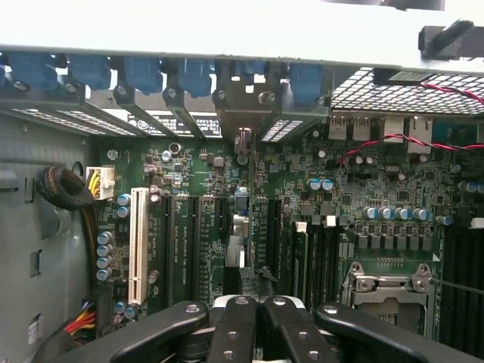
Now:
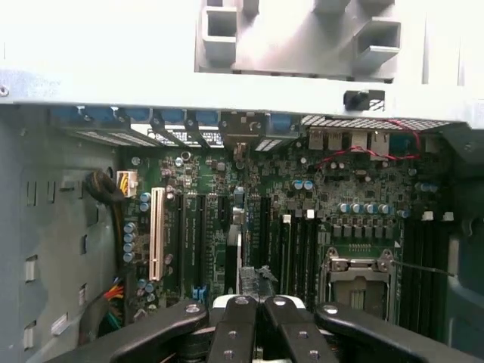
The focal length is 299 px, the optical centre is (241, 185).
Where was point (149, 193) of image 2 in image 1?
[128, 194]
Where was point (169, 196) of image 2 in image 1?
[153, 198]
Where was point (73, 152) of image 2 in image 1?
[16, 139]
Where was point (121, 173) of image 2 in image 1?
[91, 169]
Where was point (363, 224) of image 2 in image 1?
[394, 233]
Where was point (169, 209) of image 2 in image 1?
[153, 214]
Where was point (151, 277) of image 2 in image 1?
[131, 301]
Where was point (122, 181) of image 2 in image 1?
[93, 179]
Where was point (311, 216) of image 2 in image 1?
[332, 224]
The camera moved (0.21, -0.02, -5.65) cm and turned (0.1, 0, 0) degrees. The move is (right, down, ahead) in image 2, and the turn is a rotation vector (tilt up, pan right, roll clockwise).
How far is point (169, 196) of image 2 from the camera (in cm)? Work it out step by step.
In image 1: (153, 198)
Lens distortion: small
Without the rotation = (153, 198) rotated by (-0.1, 0, 0) degrees = (153, 199)
Disparity in x = 153 - 169 = -16 px
Pixels from centre = 153 - 241 = -88 px
Depth = (focal length × move right - pixels from centre × move ahead) / disparity = (299 × 0.21 - (-88) × (-5.65)) / (-16) = (62.79 - 497.2) / (-16) = -434.41 / (-16) = 27.2 cm
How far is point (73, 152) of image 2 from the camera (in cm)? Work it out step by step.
In image 1: (16, 139)
Lens distortion: small
Without the rotation = (16, 139) rotated by (-0.1, 0, 0) degrees = (16, 140)
Disparity in x = 16 - 73 = -57 px
Pixels from centre = 16 - 241 = -225 px
Depth = (focal length × move right - pixels from centre × move ahead) / disparity = (299 × 0.21 - (-225) × (-5.65)) / (-57) = (62.79 - 1271.25) / (-57) = -1208.46 / (-57) = 21.2 cm
